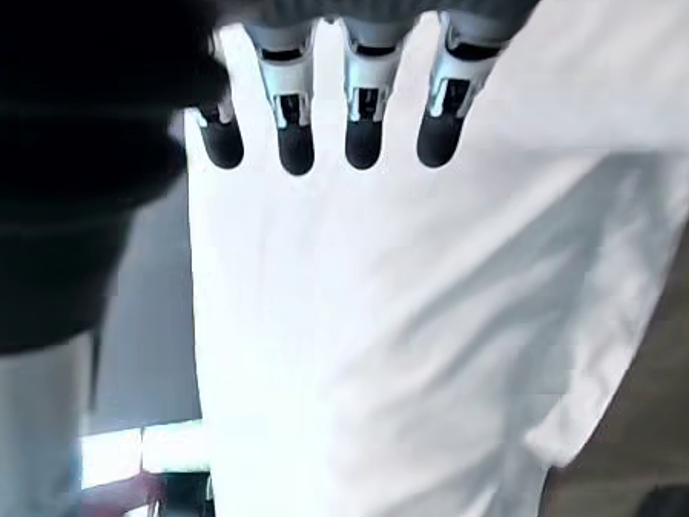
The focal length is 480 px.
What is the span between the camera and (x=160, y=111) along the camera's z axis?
6.0 centimetres

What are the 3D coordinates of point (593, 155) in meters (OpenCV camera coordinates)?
(0.118, -0.050, 0.246)

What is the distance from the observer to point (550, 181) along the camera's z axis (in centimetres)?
25.4

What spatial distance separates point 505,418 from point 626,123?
0.204 meters

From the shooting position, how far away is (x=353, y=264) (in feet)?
1.006

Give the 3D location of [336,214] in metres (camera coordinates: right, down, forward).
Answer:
(-0.005, -0.028, 0.302)

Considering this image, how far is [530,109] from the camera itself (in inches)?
8.51

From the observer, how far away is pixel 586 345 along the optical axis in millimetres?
310

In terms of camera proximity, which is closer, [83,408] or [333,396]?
[83,408]

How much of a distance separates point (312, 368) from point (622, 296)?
0.196m

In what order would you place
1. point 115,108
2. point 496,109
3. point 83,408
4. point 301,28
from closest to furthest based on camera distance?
point 115,108, point 83,408, point 301,28, point 496,109

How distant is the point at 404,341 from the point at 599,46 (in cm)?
18.7

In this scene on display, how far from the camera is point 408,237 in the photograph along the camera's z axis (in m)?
0.284

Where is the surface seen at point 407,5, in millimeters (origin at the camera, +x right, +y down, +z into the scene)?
(11, -44, 85)

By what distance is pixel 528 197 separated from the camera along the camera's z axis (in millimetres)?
258

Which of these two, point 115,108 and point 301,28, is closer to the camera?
point 115,108

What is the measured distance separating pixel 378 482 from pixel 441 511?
49 millimetres

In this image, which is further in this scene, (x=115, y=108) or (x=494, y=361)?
(x=494, y=361)

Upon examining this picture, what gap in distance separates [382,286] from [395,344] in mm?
40

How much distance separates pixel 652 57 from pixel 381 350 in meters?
0.207

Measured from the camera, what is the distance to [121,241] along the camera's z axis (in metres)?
0.067

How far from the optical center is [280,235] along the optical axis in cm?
33.3

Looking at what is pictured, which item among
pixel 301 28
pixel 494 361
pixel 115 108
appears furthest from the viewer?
pixel 494 361
